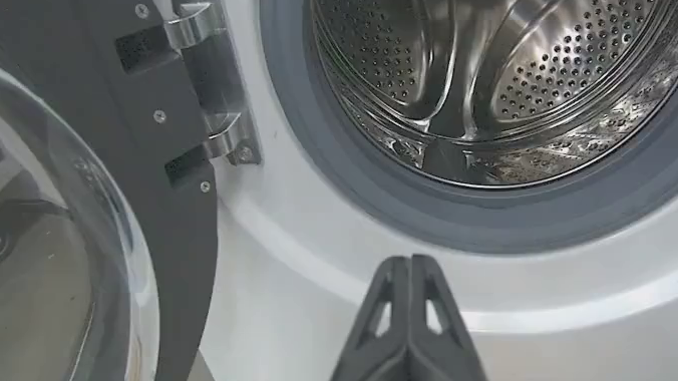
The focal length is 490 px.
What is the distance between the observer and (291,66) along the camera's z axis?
1.173 ft

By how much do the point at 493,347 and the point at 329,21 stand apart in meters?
0.323

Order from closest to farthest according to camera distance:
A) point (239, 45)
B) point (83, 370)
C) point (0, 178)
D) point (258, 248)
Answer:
point (0, 178) → point (83, 370) → point (239, 45) → point (258, 248)

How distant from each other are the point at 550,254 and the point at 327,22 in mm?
266

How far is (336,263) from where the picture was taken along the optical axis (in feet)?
1.467

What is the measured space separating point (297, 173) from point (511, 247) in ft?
0.616

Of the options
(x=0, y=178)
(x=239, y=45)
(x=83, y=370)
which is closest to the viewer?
(x=0, y=178)

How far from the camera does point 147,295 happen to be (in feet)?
0.825

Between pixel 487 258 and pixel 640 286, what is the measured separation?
5.44 inches

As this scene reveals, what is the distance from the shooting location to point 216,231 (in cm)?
36.7

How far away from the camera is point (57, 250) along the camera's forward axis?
11.20 inches

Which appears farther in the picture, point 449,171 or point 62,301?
point 449,171

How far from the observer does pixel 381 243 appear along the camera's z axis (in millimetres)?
427

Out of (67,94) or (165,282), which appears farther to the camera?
(165,282)

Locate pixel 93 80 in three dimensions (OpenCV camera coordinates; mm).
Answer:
(-125, -56, 282)

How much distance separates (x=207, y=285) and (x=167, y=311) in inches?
1.38

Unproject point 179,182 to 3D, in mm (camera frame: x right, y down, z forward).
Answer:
(-102, -4, 340)

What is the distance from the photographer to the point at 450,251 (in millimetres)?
415

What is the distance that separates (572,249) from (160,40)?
0.337 m

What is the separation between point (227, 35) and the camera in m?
0.352

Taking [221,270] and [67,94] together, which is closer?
[67,94]

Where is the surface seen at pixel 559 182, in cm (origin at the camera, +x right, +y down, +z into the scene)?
(20.3, -0.8, 43.5)

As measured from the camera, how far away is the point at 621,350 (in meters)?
0.411
